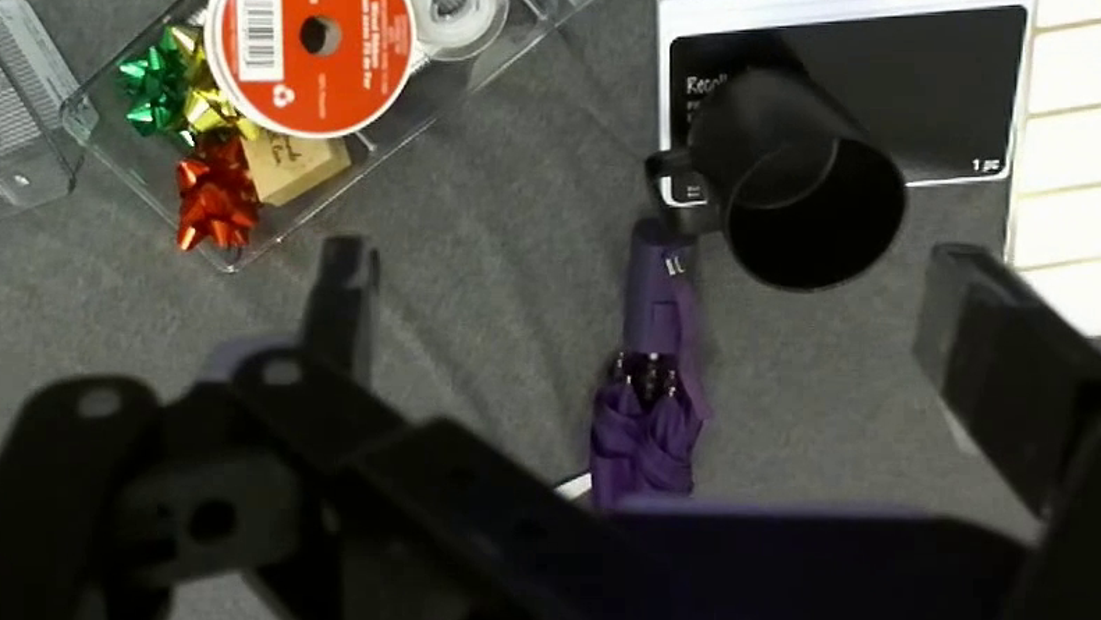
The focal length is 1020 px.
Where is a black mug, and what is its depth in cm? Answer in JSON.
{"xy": [806, 188], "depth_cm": 52.5}
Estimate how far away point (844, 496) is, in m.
0.711
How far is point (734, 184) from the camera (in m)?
0.481
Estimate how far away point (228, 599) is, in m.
0.747
